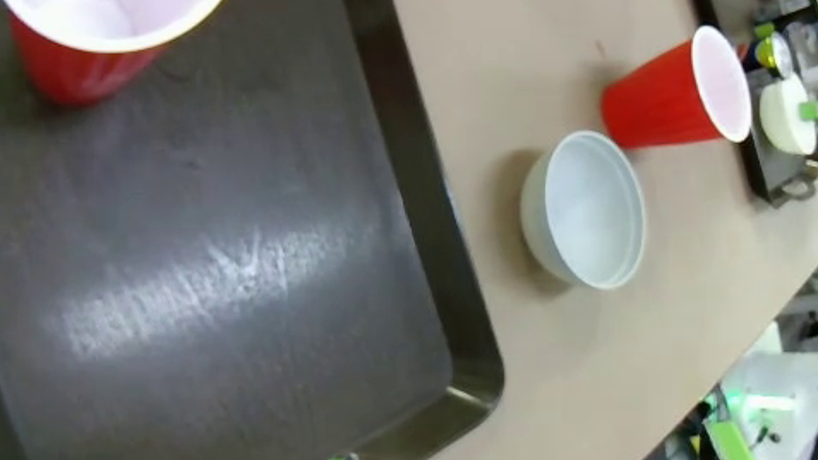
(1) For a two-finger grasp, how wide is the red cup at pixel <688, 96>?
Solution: ~7.7 centimetres
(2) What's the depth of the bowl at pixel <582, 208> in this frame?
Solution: ~47.4 centimetres
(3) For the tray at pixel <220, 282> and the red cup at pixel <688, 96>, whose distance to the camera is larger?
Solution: The red cup
